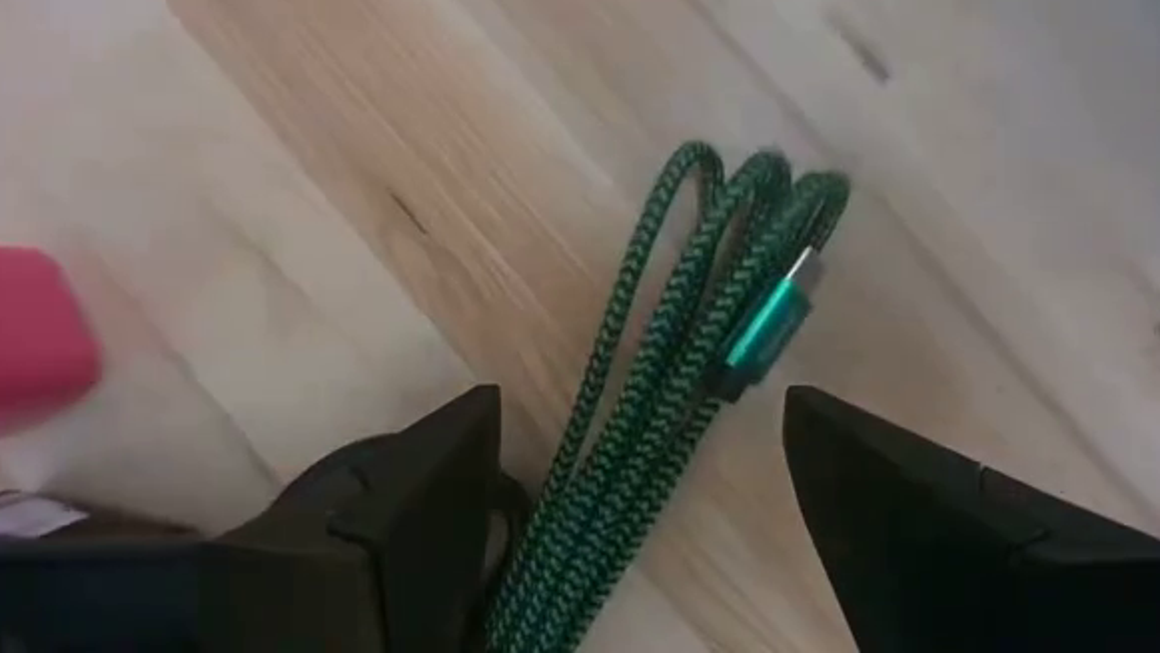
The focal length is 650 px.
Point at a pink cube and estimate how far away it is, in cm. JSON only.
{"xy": [18, 346], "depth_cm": 11.4}
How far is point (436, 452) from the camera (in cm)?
7.7
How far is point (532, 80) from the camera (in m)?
0.12
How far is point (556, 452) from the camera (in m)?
0.12
